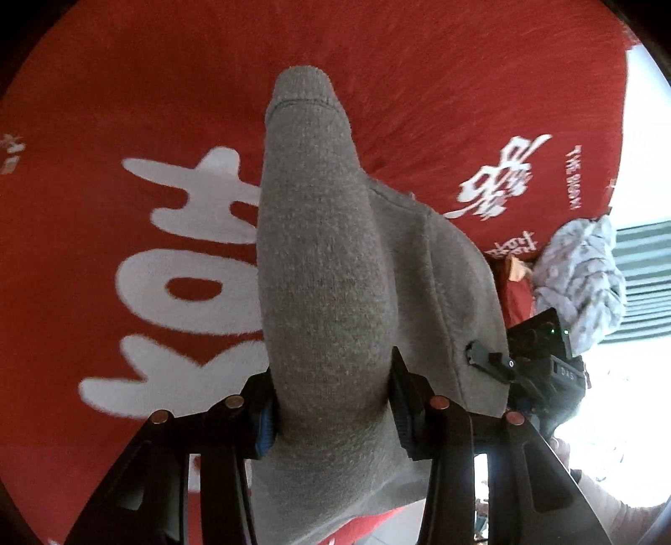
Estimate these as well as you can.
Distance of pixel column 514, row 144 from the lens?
About 0.255 metres.
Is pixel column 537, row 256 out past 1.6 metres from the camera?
No.
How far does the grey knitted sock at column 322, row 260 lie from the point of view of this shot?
About 0.090 metres.
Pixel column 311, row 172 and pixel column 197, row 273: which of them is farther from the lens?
Pixel column 197, row 273.
